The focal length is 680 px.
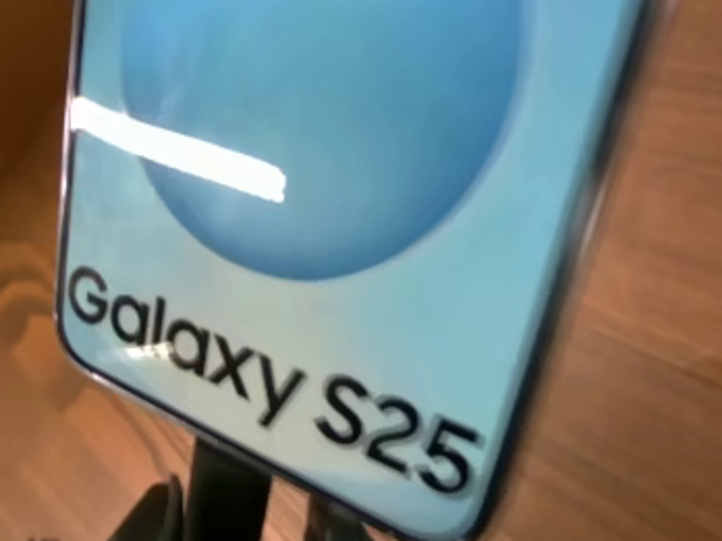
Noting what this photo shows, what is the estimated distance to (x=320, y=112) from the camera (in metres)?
0.07

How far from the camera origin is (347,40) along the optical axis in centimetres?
6.9

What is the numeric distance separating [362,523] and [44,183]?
2.454ft

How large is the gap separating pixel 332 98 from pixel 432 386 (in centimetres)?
3.1

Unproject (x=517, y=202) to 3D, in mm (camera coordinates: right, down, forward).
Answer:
(14, -6, 66)

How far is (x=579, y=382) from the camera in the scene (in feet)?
1.29

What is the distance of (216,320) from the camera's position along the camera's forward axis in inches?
3.08

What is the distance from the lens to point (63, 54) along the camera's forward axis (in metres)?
0.75

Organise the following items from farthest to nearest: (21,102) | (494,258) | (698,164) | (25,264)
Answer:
1. (21,102)
2. (25,264)
3. (698,164)
4. (494,258)

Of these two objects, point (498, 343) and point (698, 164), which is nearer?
point (498, 343)

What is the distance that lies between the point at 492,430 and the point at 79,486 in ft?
1.78

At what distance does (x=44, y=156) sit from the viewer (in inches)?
29.37

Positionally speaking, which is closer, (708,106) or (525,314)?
(525,314)

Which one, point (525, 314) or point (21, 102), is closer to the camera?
point (525, 314)

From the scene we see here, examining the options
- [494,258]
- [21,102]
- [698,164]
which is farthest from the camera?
[21,102]

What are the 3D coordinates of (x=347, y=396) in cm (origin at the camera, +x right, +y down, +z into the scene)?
(-0.2, 1.4, 7.4)

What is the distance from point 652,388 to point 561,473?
2.52 inches

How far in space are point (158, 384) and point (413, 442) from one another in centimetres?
3.3

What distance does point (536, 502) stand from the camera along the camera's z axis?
0.38 m

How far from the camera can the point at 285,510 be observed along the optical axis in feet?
1.44

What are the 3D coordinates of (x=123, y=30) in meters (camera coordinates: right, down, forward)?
(-0.029, -0.029, 0.077)

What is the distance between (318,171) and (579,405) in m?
0.35

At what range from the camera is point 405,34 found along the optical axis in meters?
0.07
